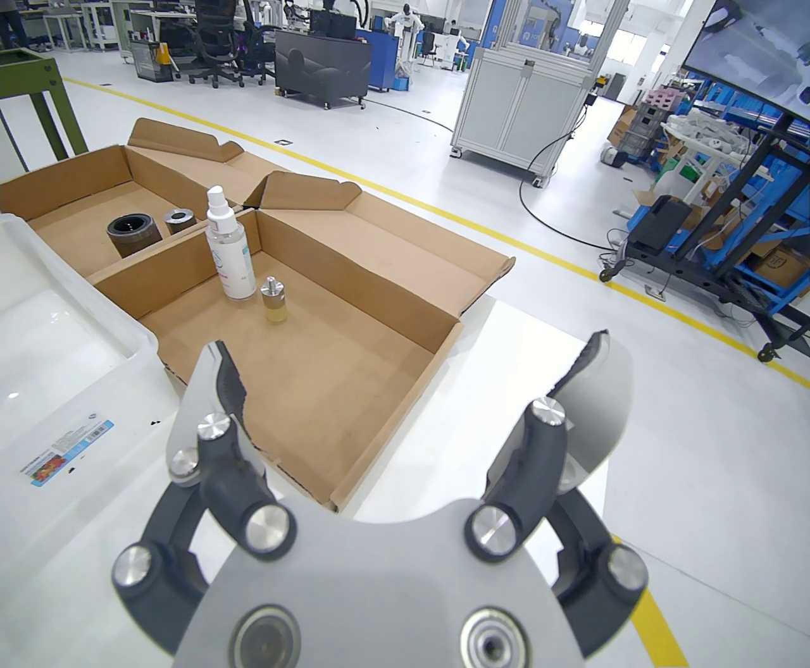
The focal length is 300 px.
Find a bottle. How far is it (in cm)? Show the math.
Position in the image: (229, 252)
Edge pixels: (211, 187), (245, 299)
Apparent size = √((245 - 211)² + (299 - 187)²) = 117 px
Physical size ≈ 13.9 cm
Distance = focal length × physical size / apparent size = 300 × 13.9 / 117 = 35.6 cm
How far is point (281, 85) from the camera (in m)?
3.350
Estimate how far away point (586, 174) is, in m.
3.063
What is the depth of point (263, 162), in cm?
68.2
